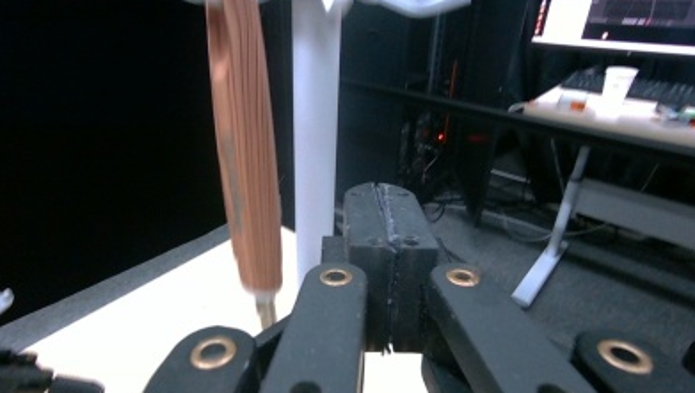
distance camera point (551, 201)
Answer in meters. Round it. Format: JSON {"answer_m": 2.0}
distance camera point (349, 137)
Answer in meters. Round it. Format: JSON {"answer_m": 1.8}
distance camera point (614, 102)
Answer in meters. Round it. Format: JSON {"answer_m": 1.1}
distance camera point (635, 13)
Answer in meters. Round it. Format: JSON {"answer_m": 1.2}
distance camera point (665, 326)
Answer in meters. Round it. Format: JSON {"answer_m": 1.4}
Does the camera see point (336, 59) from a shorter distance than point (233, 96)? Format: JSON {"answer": false}
